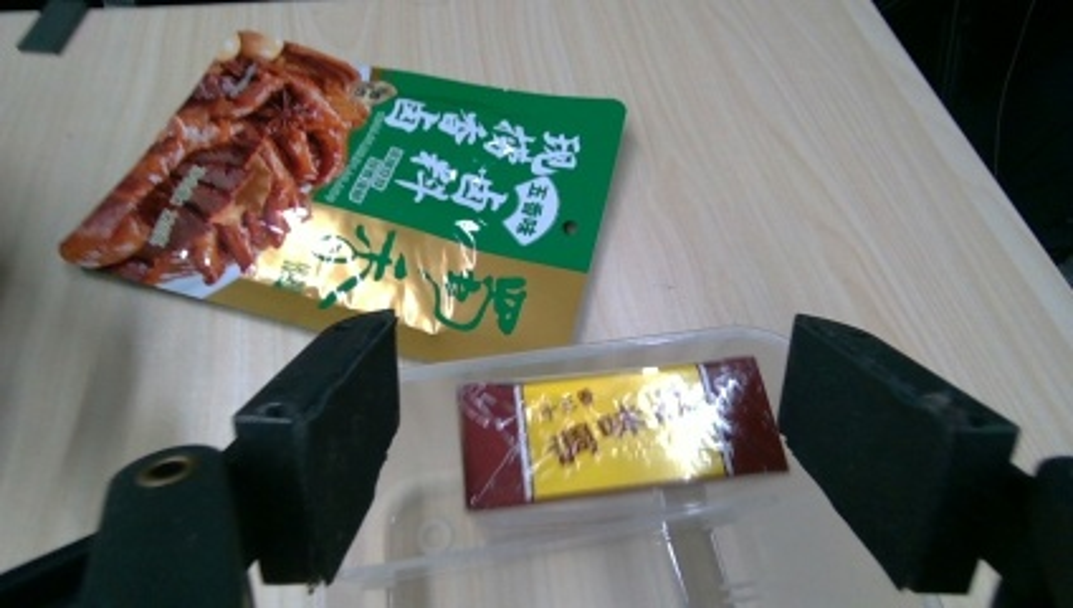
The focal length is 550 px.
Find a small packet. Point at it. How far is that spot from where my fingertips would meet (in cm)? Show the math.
Where the fingertips would meet: at (579, 336), depth ≈ 11.2 cm
Small packet: at (575, 437), depth ≈ 9.9 cm
Forward = object depth - fingertip depth = 9.9 - 11.2 = -1.3 cm
Right of the fingertips ≈ -0.2 cm
Down from the fingertips ≈ 1.7 cm
Distance = √(forward² + right² + down²) = √((-1.3)² + (-0.2)² + 1.7²) = 2.1 cm
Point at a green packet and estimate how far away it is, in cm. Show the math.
Location: (340, 188)
Opposite edges: (142, 159), (594, 243)
Size in the image = √((594 - 142)² + (243 - 159)²) = 460 px
Actual size ≈ 22.7 cm
Distance = focal length × actual size / size in the image = 550 × 22.7 / 460 = 27.1 cm
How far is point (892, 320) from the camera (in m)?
0.263
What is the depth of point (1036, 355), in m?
0.259
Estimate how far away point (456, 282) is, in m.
0.249
